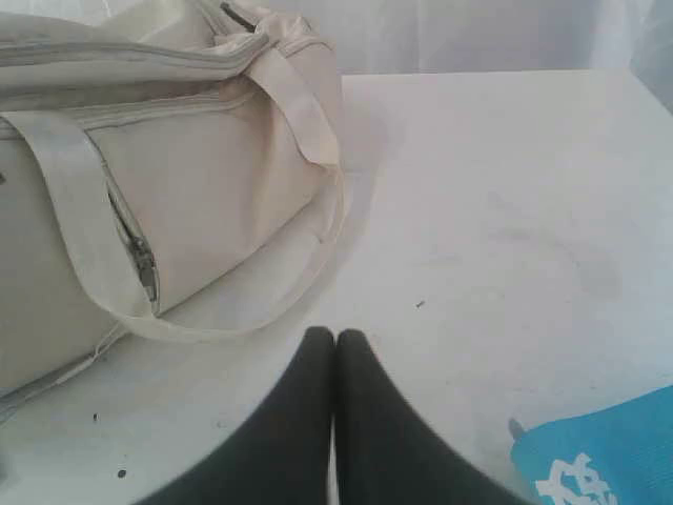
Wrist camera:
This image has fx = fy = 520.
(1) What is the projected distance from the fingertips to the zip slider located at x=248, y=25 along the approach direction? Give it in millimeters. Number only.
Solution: 279
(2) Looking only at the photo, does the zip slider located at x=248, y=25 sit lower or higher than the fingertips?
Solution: higher
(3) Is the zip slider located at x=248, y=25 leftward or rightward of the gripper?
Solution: left
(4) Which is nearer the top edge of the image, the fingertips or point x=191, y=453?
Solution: the fingertips
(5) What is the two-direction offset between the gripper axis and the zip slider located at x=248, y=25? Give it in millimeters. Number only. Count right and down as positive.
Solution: -55, -77
